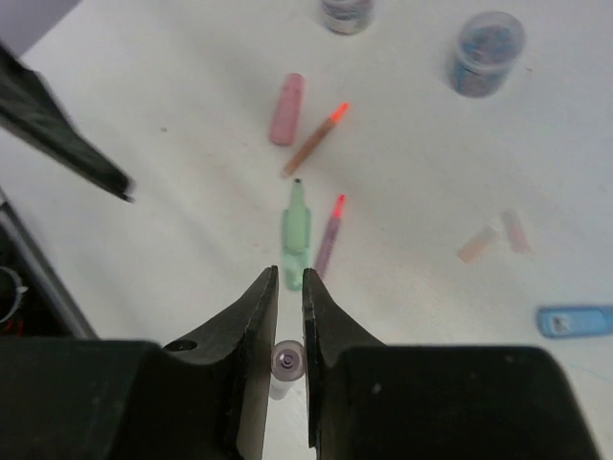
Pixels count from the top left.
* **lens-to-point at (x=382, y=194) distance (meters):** 0.385
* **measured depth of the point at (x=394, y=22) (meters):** 0.420
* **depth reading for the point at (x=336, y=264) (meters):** 0.379
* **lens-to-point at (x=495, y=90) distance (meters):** 0.379
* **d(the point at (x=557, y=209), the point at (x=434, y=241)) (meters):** 0.118
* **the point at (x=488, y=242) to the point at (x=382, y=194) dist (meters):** 0.111
